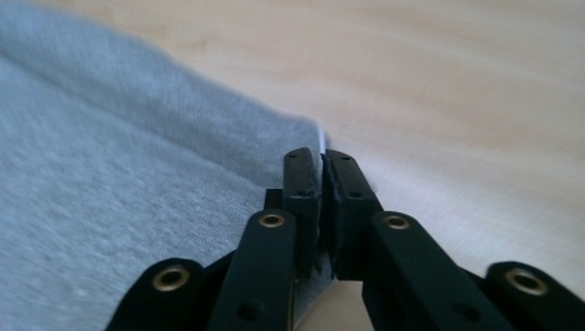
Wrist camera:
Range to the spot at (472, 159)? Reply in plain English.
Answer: Along the camera's viewing axis, the spot at (472, 159) is 5.6 in out.
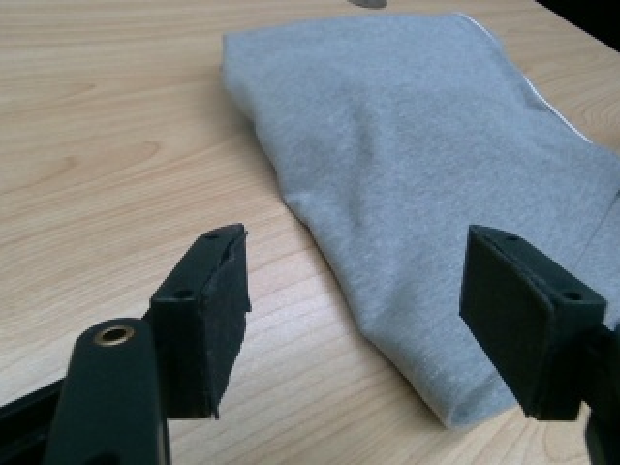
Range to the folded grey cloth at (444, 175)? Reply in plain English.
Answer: Along the camera's viewing axis, the folded grey cloth at (444, 175) is 9.3 in out.
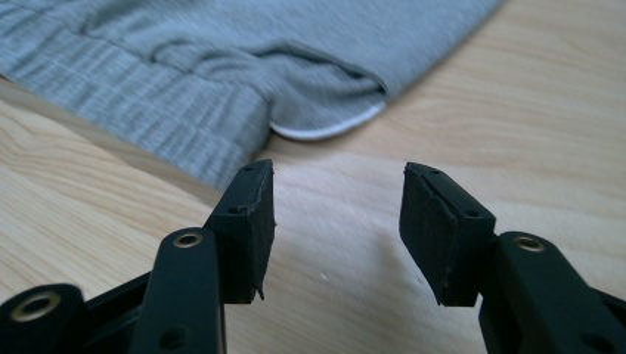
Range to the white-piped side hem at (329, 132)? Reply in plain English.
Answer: Along the camera's viewing axis, the white-piped side hem at (329, 132) is 5.3 in out.
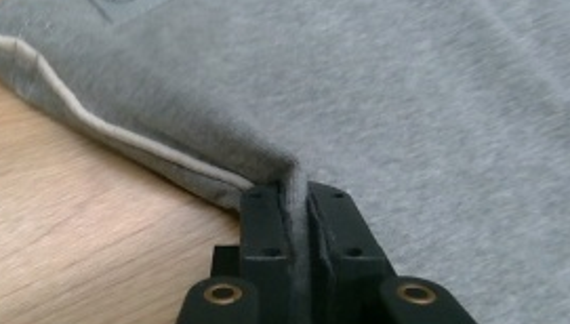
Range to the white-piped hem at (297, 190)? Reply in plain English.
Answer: Along the camera's viewing axis, the white-piped hem at (297, 190) is 3.8 in out.
